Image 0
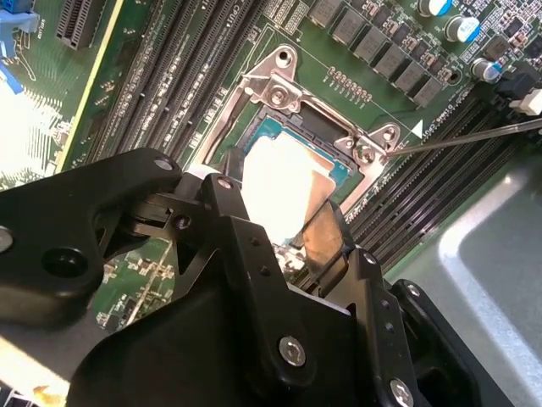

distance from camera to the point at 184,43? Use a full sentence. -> From where the picture was taken, the point at 184,43 is about 12.2 cm away.
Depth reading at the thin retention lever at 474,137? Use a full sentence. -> The thin retention lever at 474,137 sits 11.5 cm from the camera.
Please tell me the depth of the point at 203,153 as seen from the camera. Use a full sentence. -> The distance from the camera to the point at 203,153 is 14.5 cm.
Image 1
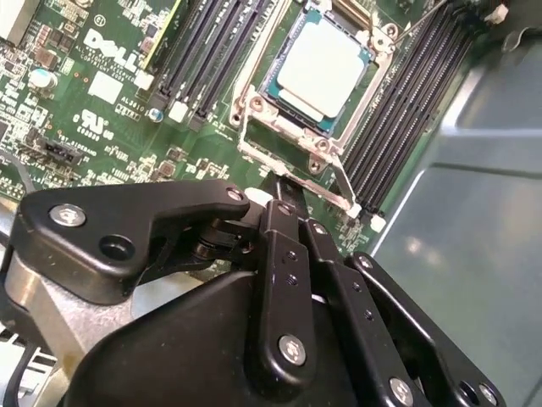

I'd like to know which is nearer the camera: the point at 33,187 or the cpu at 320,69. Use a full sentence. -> Looking at the point at 33,187 and the cpu at 320,69, the camera sits closer to the point at 33,187.
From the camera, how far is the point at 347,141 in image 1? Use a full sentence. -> The distance from the camera to the point at 347,141 in image 1 is 20.7 cm.
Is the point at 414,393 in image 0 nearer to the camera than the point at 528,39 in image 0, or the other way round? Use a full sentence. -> Between the point at 414,393 in image 0 and the point at 528,39 in image 0, the nearer to the camera turns out to be the point at 414,393 in image 0.
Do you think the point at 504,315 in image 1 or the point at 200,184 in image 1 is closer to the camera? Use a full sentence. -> Checking the point at 504,315 in image 1 against the point at 200,184 in image 1, the one with less depth is the point at 200,184 in image 1.
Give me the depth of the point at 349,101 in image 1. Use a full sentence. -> By my estimate, the point at 349,101 in image 1 is 20.2 cm from the camera.
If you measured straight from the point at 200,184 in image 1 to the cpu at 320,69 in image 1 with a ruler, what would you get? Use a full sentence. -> The distance separating the point at 200,184 in image 1 and the cpu at 320,69 in image 1 is roughly 11.9 cm.
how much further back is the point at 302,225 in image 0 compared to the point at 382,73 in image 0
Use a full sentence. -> Compared with the point at 382,73 in image 0, the point at 302,225 in image 0 is farther from the lens by 2.9 cm.
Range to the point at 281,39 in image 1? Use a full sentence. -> From the lens, the point at 281,39 in image 1 is about 18.6 cm away.
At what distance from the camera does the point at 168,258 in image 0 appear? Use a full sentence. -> The camera sees the point at 168,258 in image 0 at a depth of 17.8 cm.
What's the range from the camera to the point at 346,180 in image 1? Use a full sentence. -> The distance from the camera to the point at 346,180 in image 1 is 20.0 cm.
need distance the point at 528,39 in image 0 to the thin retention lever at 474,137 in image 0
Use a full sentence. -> Measured in 3D, the distance from the point at 528,39 in image 0 to the thin retention lever at 474,137 in image 0 is 5.0 cm.
